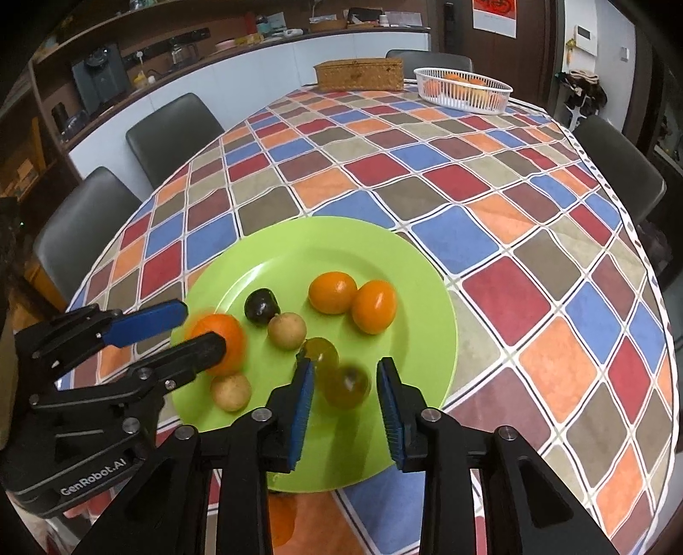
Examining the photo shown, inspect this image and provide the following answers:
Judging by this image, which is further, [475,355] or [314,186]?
[314,186]

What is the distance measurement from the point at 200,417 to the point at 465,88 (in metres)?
0.727

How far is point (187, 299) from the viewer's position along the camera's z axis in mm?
202

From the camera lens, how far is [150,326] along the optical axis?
0.124 metres

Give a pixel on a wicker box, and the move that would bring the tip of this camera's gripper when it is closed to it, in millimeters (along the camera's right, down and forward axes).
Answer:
[359, 75], offset (38, -651, 420)

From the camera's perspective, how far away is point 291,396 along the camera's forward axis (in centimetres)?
8.9

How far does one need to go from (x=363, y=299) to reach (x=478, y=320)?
9.2cm

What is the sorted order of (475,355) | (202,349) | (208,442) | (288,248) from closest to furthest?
(208,442), (202,349), (475,355), (288,248)

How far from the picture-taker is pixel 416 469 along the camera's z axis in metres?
0.065

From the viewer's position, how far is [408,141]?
0.354m

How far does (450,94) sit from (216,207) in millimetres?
573

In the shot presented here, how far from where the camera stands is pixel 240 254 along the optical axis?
225mm

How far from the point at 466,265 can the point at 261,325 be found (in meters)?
0.178

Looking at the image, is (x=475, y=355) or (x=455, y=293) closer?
(x=475, y=355)

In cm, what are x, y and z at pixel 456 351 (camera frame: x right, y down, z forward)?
(7.0, 3.5, 15.2)

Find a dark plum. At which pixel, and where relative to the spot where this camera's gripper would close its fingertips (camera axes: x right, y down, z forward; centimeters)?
(261, 304), offset (-6.1, -2.9, 5.5)

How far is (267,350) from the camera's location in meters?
0.185

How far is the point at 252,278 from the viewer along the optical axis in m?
0.220

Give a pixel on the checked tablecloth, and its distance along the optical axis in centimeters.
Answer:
[470, 171], 29.5 centimeters

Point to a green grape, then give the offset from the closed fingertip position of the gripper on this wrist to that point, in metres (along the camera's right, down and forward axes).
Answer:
(347, 385), offset (0.000, 0.014, 0.010)

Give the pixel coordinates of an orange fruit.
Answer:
(222,333)

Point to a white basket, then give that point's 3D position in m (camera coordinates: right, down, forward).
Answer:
[463,91], at (0.275, -0.473, 0.430)

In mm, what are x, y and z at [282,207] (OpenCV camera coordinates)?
(-72, -100, 286)
